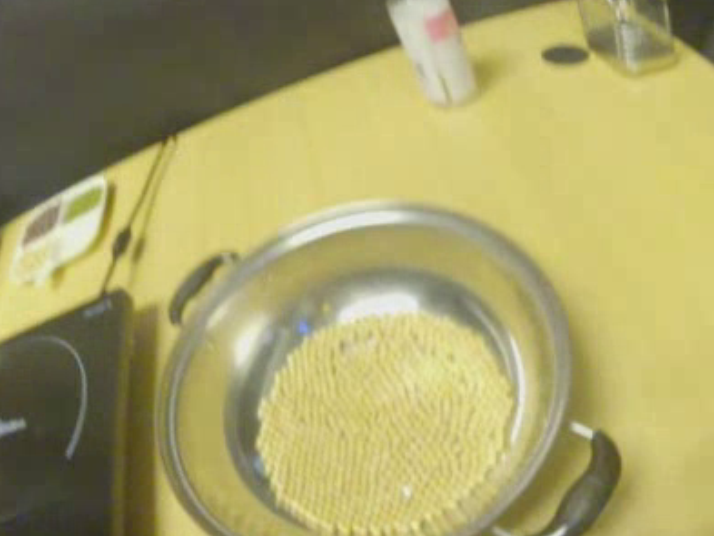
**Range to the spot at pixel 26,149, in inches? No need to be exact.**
29 inches

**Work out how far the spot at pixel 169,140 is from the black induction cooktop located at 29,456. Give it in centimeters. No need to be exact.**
53 centimeters

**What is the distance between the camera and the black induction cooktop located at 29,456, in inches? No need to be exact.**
16 inches

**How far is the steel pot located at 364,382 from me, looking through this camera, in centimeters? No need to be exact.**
42 centimeters

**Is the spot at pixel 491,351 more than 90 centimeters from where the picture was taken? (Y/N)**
N

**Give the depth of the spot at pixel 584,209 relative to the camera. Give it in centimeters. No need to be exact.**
45 centimeters

